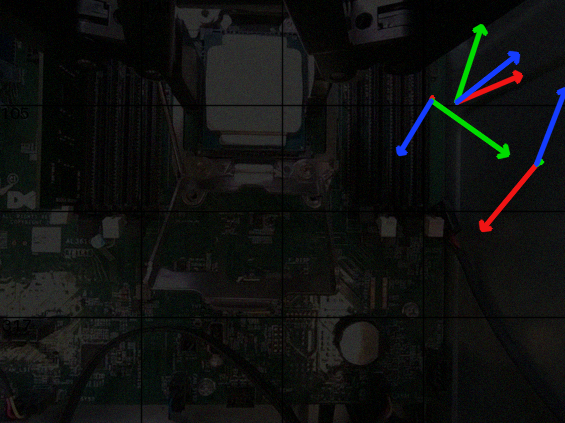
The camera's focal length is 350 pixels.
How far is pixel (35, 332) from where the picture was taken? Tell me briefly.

Looks like 149 millimeters.

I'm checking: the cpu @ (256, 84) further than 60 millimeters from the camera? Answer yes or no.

yes

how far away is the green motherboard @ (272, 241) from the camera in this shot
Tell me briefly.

It's 162 millimeters away.

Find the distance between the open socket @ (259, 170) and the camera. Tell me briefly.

156 millimeters, roughly.

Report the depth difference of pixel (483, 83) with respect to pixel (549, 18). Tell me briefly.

Approximately 32 millimeters.

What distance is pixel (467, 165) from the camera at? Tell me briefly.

The camera is 151 millimeters from pixel (467, 165).

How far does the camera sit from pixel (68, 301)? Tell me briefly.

The camera is 158 millimeters from pixel (68, 301).

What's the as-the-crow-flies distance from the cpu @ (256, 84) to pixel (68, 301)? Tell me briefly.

Looks like 131 millimeters.

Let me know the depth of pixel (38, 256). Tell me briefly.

It's about 158 millimeters away.

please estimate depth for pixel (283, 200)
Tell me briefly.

Roughly 163 millimeters from the viewpoint.

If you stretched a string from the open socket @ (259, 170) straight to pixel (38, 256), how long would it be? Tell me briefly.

I'd say 109 millimeters.

